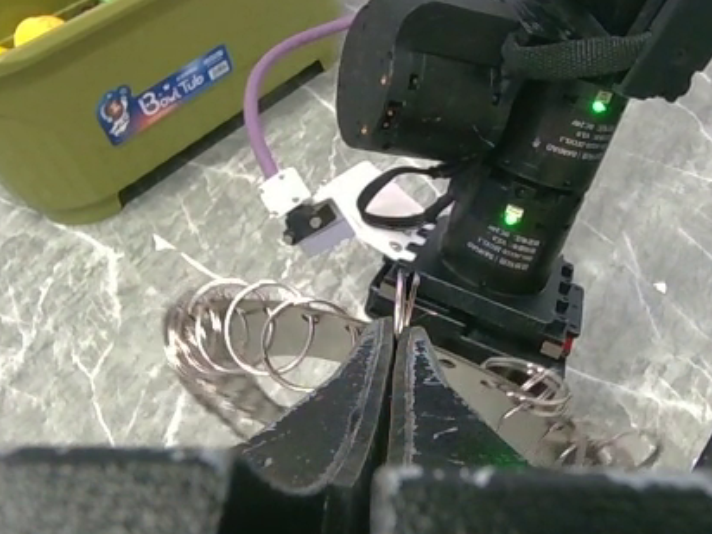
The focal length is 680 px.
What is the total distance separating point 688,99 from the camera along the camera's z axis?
1.840ft

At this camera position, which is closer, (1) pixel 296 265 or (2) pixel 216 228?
(1) pixel 296 265

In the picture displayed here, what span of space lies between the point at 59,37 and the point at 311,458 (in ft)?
1.543

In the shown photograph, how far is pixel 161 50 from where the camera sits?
0.530m

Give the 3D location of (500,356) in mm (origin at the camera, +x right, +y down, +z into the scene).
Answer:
(68, 42, 314)

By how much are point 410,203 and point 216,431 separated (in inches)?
7.91

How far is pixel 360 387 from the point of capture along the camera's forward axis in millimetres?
103

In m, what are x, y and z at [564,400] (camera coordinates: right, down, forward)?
(0.099, 0.064, 0.315)

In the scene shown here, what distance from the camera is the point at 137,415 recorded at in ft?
1.523

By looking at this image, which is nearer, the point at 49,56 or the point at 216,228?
the point at 49,56

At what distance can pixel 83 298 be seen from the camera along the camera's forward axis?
0.542m

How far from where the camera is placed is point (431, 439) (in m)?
0.083

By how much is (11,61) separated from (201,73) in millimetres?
149

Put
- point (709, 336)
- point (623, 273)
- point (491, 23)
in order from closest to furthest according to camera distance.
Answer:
point (491, 23), point (709, 336), point (623, 273)

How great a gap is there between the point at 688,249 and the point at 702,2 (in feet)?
0.947

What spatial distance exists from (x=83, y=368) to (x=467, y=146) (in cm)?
35.5

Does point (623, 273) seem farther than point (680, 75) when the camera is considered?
Yes

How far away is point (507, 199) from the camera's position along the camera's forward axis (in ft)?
0.935

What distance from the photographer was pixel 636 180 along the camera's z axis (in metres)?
0.512

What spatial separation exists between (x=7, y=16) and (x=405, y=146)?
599mm

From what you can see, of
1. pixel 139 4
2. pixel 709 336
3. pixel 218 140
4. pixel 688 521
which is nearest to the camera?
pixel 688 521

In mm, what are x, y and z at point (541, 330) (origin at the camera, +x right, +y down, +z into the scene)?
(85, 29, 302)

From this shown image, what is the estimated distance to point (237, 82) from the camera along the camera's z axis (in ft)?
1.970
